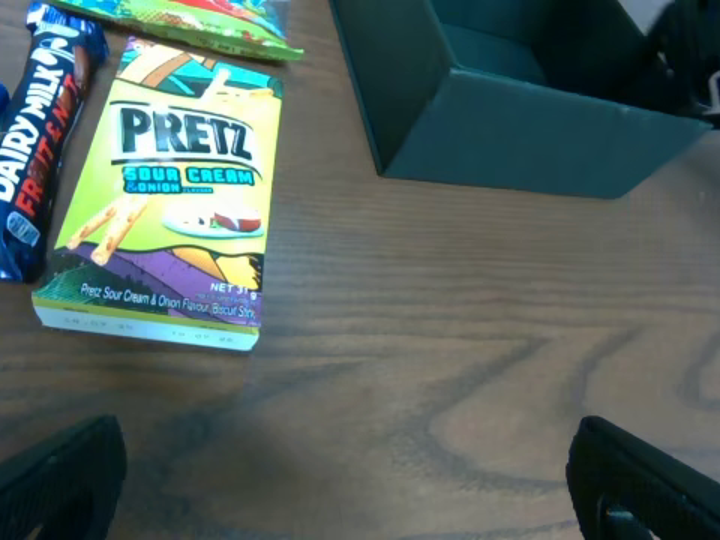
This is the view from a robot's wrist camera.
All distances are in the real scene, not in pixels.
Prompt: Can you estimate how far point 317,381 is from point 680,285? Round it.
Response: The Euclidean distance from point 680,285 to point 317,381 measures 11 in.

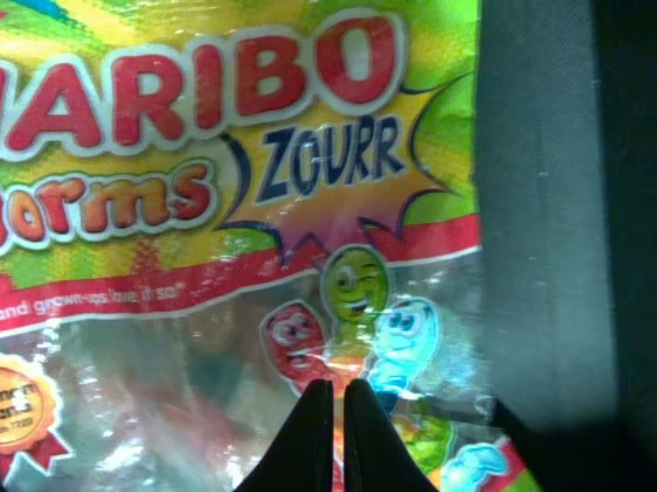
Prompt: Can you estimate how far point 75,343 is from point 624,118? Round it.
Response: The Euclidean distance from point 624,118 to point 75,343 measures 6 in.

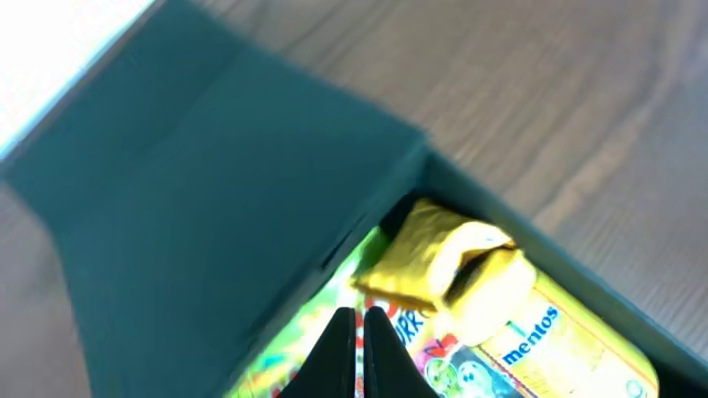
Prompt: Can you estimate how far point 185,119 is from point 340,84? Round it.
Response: The Euclidean distance from point 340,84 to point 185,119 measures 4 in.

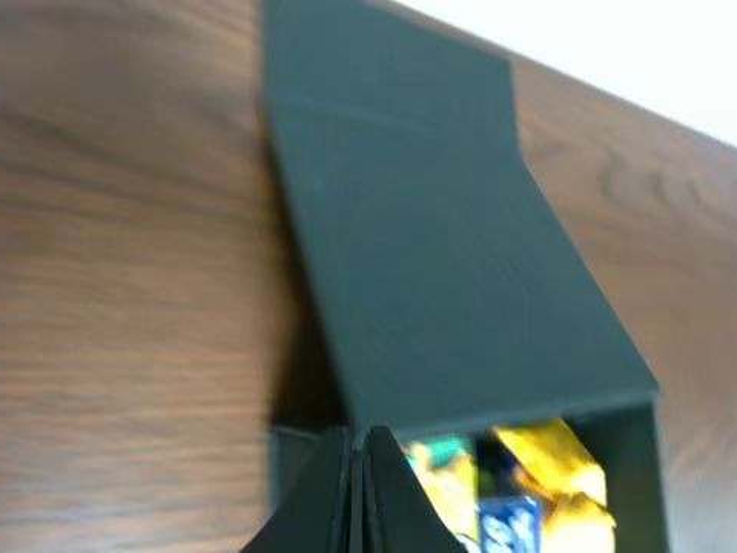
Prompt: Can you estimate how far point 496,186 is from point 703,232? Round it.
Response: The Euclidean distance from point 703,232 to point 496,186 measures 14 in.

